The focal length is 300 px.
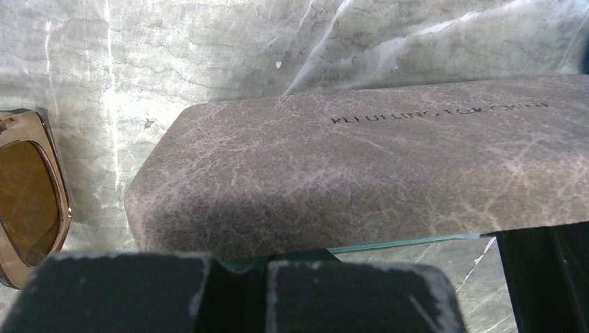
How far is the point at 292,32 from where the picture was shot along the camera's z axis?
122mm

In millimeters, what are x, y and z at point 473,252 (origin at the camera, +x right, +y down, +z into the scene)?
(111, 52, 184)

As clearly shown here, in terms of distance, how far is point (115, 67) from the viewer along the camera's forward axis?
0.120 meters

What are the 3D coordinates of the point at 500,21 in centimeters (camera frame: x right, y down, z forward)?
(9.0, -6.4, 12.9)

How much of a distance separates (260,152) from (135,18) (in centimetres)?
8.8

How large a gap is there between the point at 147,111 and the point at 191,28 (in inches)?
1.57

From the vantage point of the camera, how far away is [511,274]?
132mm

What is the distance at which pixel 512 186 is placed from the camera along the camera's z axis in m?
0.059

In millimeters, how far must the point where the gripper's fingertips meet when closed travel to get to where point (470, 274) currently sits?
138

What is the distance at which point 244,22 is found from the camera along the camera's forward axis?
0.119 meters

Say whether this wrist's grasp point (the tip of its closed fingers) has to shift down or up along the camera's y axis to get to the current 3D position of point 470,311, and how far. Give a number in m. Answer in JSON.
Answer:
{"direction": "down", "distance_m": 0.083}

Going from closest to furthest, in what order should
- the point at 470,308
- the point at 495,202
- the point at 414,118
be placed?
the point at 495,202 < the point at 414,118 < the point at 470,308

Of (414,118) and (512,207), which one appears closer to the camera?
(512,207)

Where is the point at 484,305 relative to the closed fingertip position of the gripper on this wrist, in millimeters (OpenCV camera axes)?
(139, 78, 57)

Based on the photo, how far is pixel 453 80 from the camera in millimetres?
138

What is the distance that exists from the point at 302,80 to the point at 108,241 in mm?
127

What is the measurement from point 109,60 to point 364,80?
4.19 inches

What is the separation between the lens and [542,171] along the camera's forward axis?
59mm

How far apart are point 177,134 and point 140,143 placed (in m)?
0.061

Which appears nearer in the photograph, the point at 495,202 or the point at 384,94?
the point at 495,202

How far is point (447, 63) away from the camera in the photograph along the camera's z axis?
0.134 m

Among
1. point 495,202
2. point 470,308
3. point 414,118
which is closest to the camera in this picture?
point 495,202

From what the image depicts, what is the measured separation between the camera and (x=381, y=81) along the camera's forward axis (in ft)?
0.442

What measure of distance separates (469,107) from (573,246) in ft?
0.246

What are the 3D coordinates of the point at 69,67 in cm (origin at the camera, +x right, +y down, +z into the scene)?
(-9.0, -4.0, 11.9)

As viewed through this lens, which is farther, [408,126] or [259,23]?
[259,23]

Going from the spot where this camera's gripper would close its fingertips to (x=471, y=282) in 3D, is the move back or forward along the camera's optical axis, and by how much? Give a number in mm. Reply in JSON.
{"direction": "forward", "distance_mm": 46}
